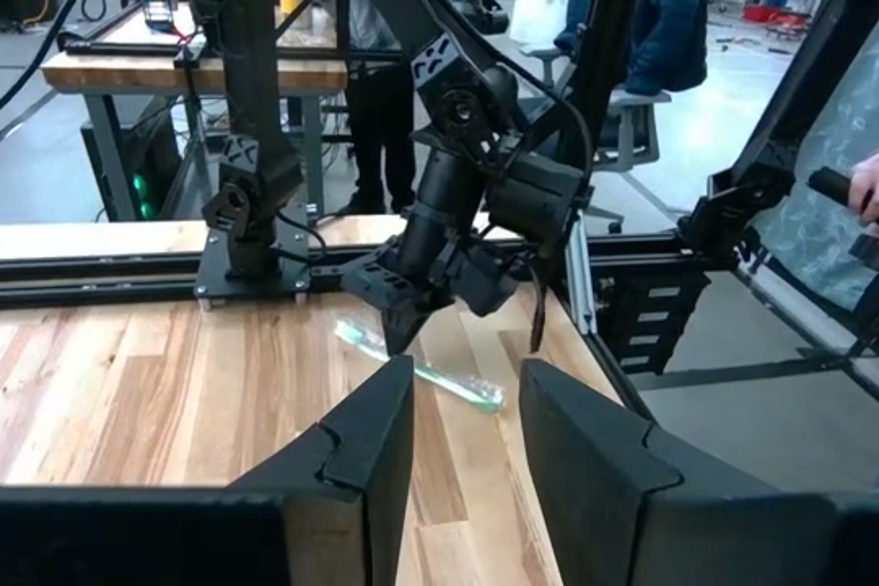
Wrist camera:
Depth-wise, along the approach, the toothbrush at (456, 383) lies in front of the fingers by 0.370 metres.
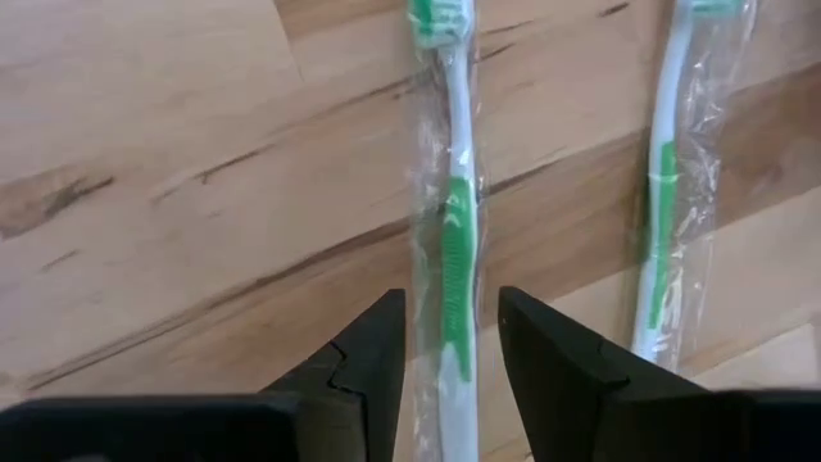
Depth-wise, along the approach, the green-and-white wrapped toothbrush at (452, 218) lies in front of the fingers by 0.019 metres.
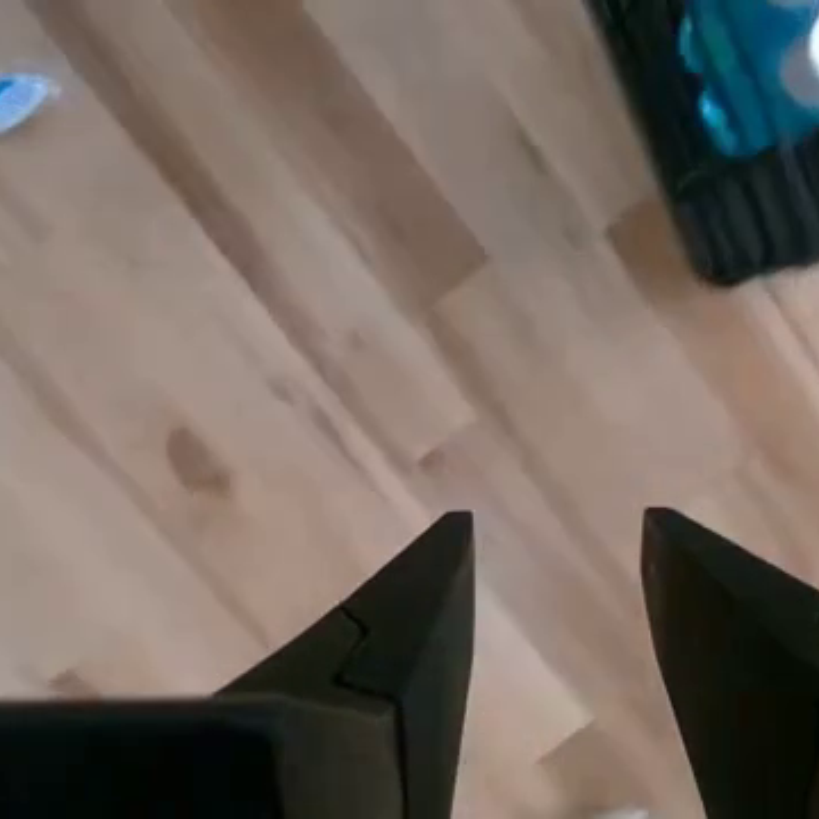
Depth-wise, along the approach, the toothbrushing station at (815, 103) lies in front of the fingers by 0.149 metres.
